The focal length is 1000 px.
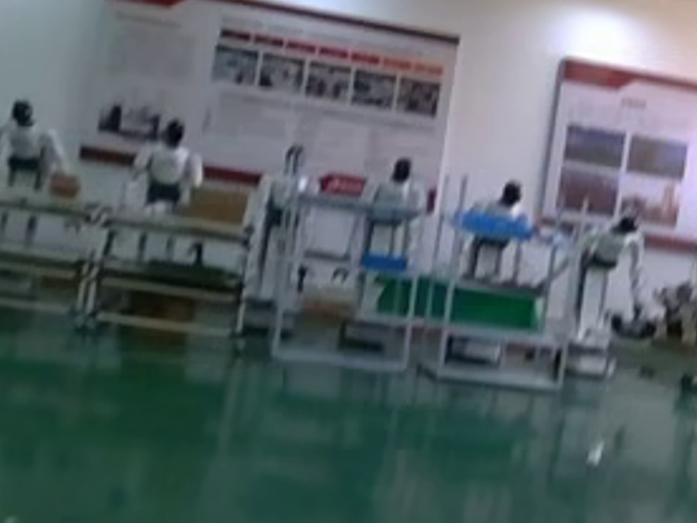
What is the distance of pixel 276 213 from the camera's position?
6256mm

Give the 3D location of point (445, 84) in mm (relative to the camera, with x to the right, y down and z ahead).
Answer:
(721, -1313, 7256)

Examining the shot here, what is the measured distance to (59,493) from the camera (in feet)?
11.036

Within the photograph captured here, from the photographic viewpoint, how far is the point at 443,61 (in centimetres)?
726.3

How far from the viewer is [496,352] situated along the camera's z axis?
637.3cm

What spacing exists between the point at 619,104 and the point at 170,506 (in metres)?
5.202

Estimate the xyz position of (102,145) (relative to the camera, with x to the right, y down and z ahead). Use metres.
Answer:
(-1.715, -0.816, 6.886)

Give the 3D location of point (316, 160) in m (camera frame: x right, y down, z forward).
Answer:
(-0.224, -0.732, 7.088)

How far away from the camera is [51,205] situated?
19.606ft

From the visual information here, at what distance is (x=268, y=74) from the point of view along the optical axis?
7.068m

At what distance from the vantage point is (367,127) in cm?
714.2

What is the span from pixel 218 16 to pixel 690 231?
3.841m

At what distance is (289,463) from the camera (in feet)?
13.297

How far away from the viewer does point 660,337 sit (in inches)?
246.48

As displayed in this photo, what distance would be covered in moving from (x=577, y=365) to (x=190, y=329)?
2557mm
